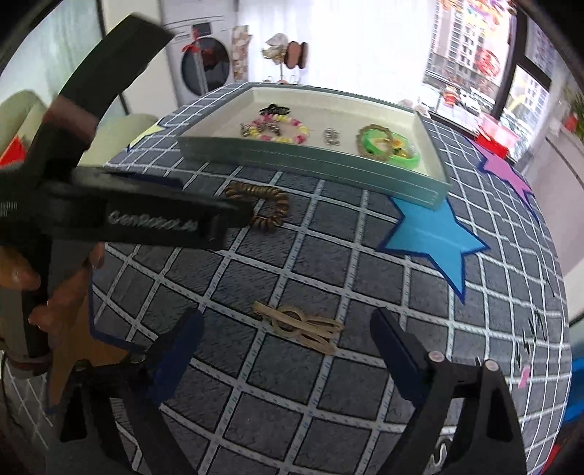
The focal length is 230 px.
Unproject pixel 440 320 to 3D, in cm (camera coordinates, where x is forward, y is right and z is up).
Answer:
(12.7, 11.1, -5.1)

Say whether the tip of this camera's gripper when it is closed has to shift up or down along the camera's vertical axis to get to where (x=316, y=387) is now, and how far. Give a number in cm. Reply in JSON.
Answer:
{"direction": "down", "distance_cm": 4.2}

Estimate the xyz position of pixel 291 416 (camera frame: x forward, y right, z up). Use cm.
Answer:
(10.0, 0.3, -9.3)

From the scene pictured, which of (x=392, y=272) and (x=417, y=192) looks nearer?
(x=392, y=272)

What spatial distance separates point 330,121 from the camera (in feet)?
0.92

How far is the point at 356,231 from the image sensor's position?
0.17 meters

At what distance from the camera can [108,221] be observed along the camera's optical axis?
0.06 m

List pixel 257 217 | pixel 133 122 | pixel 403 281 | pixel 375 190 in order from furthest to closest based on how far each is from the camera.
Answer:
pixel 133 122
pixel 375 190
pixel 257 217
pixel 403 281

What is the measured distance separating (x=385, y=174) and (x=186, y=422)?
24.0 centimetres

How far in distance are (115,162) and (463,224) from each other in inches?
18.87

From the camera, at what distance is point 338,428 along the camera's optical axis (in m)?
0.10

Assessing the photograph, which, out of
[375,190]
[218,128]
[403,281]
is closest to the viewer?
[403,281]

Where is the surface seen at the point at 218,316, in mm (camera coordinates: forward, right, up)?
(135, -43, -43)

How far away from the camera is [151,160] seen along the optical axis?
0.24m

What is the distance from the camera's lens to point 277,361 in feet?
0.39

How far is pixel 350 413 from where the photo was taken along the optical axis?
0.327 feet

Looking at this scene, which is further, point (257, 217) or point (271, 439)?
point (257, 217)

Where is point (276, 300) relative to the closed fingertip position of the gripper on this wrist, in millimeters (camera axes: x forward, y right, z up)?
(12, -7, 4)

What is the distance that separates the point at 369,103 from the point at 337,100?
5.2 centimetres

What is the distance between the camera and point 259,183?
0.20 meters

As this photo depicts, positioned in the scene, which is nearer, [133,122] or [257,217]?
[257,217]

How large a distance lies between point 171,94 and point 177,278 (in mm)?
1134

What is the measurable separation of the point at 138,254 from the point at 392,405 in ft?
0.71

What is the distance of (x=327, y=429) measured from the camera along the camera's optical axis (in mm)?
95

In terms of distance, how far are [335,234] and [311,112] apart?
9.38 inches

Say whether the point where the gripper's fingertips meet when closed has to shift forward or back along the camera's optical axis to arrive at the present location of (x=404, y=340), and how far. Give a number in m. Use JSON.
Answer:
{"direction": "back", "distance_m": 0.055}

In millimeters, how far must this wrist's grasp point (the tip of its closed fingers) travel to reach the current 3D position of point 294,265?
36
